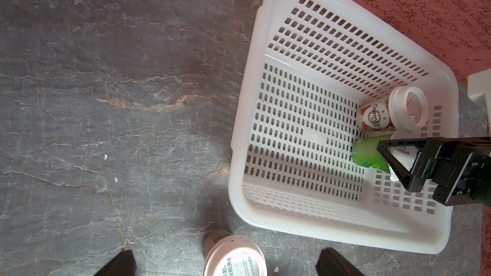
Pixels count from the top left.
Tell me how the hand must move, in its own frame, to be at the basket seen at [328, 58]. (in centimetres) Answer in JSON. Positive means right and up and forward.
Answer: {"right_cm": 16.1, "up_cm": 7.1, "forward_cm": 26.8}
Compute the x-y correction (tool frame, no approach) needed to point the gripper at the small round white-lidded yogurt cup seen at [235, 268]. (in centimetres) Answer in JSON. Positive means right and up.
Answer: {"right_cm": 1.0, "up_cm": -11.8}
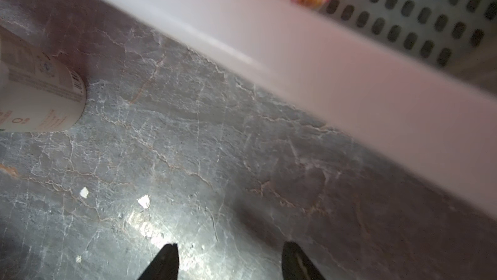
Tell me how the hand must move, in its own frame, to be at the wide Chobani yogurt cup seen at [22, 92]. (in centimetres) Answer in JSON. Use signs: + is right and up and forward.
Answer: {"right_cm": -11.4, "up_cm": 5.6, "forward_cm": 4.9}
